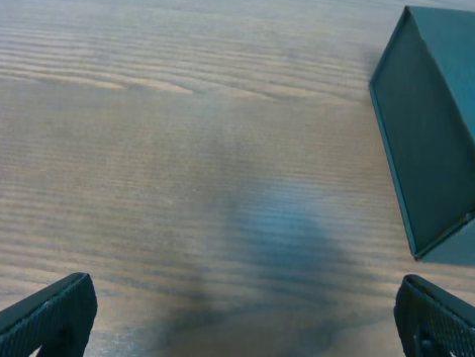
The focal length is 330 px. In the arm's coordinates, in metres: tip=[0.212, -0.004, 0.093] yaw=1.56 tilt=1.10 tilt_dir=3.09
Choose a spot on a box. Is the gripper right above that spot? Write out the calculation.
Box: pixel (468, 79)
Where the gripper would land: (224, 350)
Gap right in the picture ~ 0.145 m
Gap up in the picture ~ 0.143 m
Picture right, in the arm's axes = (cos(yaw), sin(yaw)) = (cos(1.56), sin(1.56)) = (0.011, 1.000)
Picture up, in the arm's axes = (-sin(yaw), cos(yaw)) = (-1.000, 0.011)
Move = gap right * picture right + gap up * picture up = 0.145 * (0.011, 1.000) + 0.143 * (-1.000, 0.011) = (-0.141, 0.147) m
New position = tip + move = (0.212, -0.004) + (-0.141, 0.147) = (0.071, 0.143) m
Distance to move = sqrt((-0.141)**2 + 0.147**2) = 0.204 m
Lined up (within 0.02 m)? 0.204 >= 0.02, so no
